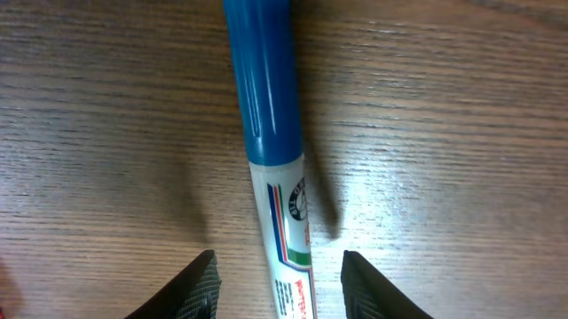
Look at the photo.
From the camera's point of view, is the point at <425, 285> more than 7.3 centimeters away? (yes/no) yes
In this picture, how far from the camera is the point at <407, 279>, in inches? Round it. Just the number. 5
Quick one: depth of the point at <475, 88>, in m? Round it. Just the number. 0.08
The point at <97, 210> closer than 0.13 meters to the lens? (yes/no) yes
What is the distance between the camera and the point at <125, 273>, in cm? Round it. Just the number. 11
